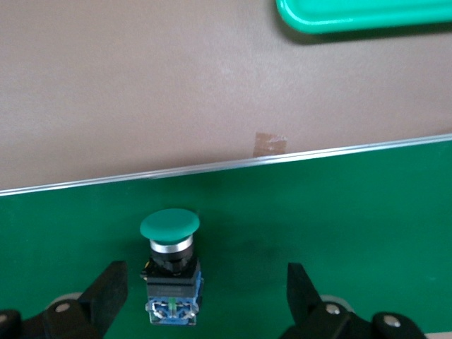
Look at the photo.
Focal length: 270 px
teleop check: sideways distance from claw to the green-capped button at <171, 268>? Answer in a sentence. Answer: I'd say 1.0 inches left.
how far ahead along the gripper direction is the green-capped button at <171, 268>
Tell me briefly. Answer: About 0.6 inches, forward only.
